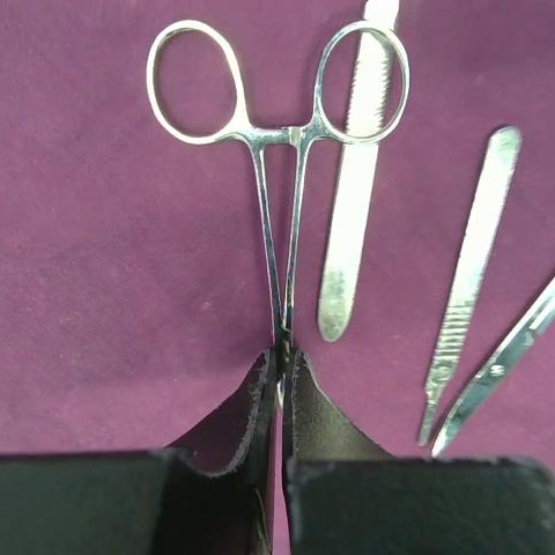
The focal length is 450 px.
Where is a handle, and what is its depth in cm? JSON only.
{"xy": [238, 121], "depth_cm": 11.8}
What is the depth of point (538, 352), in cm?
16.9
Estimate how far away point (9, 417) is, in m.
0.154
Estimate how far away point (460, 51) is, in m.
0.116
